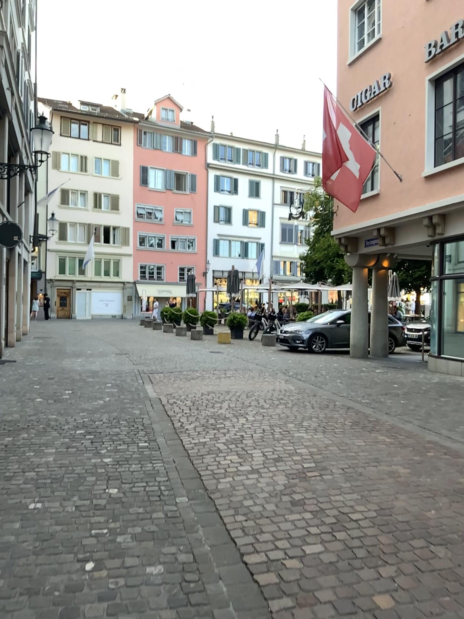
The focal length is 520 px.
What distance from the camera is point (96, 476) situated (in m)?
4.16

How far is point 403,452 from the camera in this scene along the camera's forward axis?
4.84m

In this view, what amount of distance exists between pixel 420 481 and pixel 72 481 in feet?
8.96

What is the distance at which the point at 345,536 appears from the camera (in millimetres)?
3094

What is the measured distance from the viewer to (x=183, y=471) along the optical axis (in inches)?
171

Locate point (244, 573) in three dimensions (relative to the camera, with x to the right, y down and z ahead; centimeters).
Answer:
(7, 141, 270)

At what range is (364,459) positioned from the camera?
4.62 m

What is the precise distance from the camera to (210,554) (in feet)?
9.58

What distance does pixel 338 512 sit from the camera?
3461mm

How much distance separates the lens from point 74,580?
2598 millimetres

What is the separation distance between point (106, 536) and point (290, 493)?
139 centimetres

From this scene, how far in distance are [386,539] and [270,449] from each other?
1.90m

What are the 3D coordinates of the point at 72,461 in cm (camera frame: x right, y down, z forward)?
(-136, 136, 442)

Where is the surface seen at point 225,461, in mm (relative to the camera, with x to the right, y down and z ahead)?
(-56, 1407, 4574)

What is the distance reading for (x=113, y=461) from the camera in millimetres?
4516
